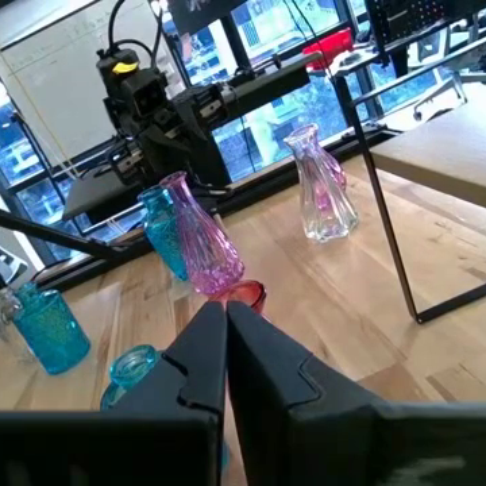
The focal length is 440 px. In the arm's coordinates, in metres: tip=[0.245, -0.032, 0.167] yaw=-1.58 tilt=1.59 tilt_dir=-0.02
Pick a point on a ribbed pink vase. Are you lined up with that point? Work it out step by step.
Ribbed pink vase: at (216, 267)
Spot straight below the gripper: below the image
Error right in the image ≈ -0.038 m
Error up in the image ≈ 0.398 m
Image right, in the arm's axes = (cos(yaw), sin(yaw)) = (cos(-1.58), sin(-1.58)) = (-0.009, -1.000)
Image up, in the arm's axes = (-sin(yaw), cos(yaw)) = (1.000, -0.009)
Move = error right × image right + error up × image up = -0.038 × (-0.009, -1.000) + 0.398 × (1.000, -0.009) = (0.398, 0.034) m
New position = tip + move = (0.245, -0.032) + (0.398, 0.034) = (0.643, 0.002) m
Length of the move = √(0.398² + 0.034²) = 0.399 m
Lined up (within 0.02 m)? 0.399 ≥ 0.02, so no
